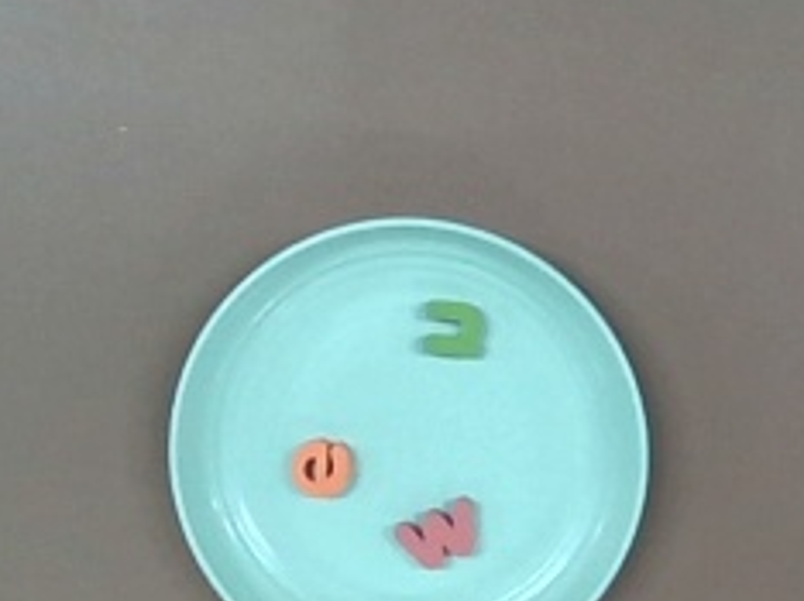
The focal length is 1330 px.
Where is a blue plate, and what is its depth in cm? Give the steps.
Position in the image: (506, 410)
Endpoints: (170, 455), (647, 455)
Span in the image = 647 − 170 = 477 px
Physical span ≈ 19.9 cm
Distance from the camera = focal length × physical span ÷ span in the image = 1330 × 19.9 ÷ 477 = 55.5 cm
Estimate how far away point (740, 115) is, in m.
0.55
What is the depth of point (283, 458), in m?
0.57
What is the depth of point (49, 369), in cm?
57.6
